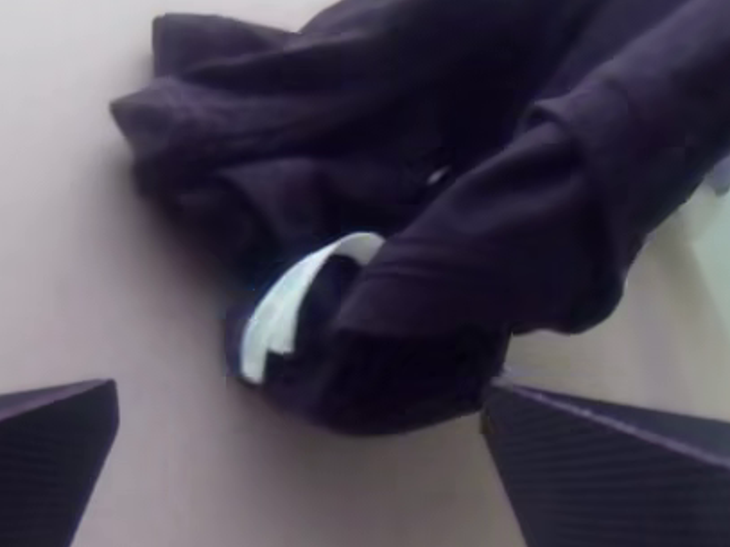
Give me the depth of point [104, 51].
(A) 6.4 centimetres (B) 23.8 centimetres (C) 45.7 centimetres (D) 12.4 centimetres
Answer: (B)
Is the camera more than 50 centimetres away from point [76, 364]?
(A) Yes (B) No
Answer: (B)
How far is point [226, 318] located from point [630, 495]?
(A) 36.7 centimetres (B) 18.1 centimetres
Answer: (B)
